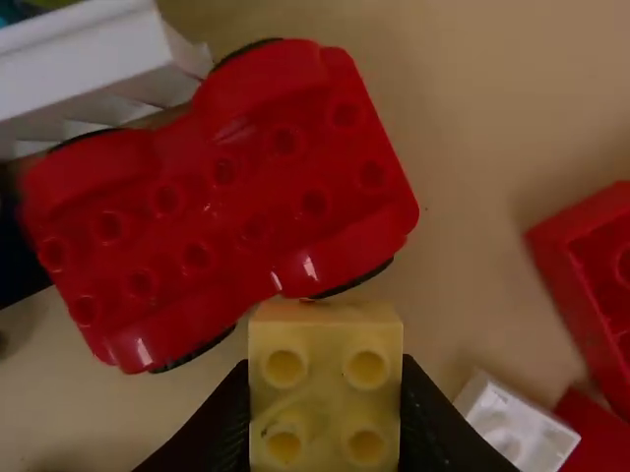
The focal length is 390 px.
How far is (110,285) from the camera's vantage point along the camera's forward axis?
9.9 cm

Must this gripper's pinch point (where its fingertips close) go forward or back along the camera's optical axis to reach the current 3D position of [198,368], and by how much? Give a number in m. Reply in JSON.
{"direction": "forward", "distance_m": 0.031}

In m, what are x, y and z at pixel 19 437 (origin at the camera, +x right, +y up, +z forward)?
(-0.104, -0.067, 0.130)

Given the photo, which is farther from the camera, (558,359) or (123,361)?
(558,359)

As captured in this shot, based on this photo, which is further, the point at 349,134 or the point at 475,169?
the point at 475,169

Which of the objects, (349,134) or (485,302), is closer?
(349,134)

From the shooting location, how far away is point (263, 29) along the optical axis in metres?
0.114

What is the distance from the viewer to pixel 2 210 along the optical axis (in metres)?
0.108

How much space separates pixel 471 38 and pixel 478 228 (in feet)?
0.185

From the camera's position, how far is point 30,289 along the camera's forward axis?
0.112 metres

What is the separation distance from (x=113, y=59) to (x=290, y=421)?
0.082 metres

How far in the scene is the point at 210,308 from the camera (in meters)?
0.097

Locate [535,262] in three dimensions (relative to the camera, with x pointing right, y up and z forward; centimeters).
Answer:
(6.6, -0.7, 11.8)

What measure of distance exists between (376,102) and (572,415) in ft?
0.372

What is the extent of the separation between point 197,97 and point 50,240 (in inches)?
2.04

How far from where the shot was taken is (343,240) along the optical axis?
0.092 metres

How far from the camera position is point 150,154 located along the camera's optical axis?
0.097 metres

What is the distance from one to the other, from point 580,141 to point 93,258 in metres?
0.142

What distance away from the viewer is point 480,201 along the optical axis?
0.117 meters

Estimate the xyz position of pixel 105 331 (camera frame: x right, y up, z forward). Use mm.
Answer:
(-57, -24, 99)

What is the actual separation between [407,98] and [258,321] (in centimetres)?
7.8

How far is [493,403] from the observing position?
0.112 metres

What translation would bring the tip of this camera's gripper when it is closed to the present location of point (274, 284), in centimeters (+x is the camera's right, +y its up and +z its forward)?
(-1.3, 2.3, 0.4)

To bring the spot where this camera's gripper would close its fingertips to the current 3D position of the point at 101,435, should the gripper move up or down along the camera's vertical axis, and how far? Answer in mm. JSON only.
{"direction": "down", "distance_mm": 32}

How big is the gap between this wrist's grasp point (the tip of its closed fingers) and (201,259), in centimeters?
4.4
